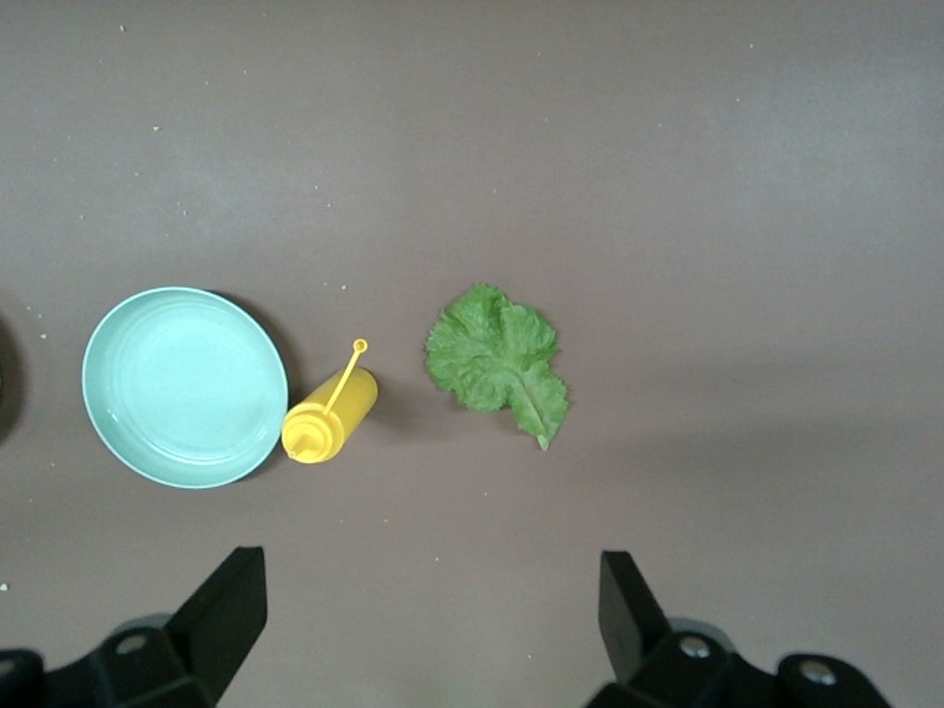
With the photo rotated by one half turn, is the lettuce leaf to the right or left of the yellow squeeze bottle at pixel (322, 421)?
Left.
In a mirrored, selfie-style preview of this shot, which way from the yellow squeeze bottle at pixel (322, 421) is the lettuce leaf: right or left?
Left.
